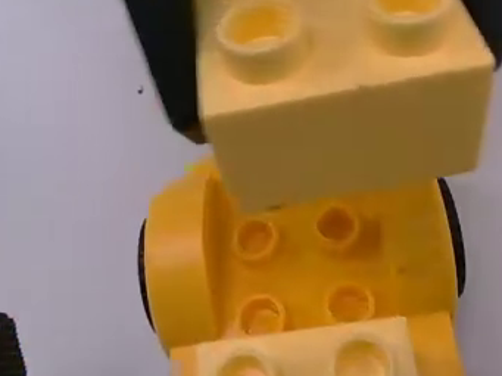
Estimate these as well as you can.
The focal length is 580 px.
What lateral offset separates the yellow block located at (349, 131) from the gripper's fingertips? Should be 0.2 inches to the right.
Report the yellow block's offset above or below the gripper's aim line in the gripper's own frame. The yellow block is 1.7 inches up.
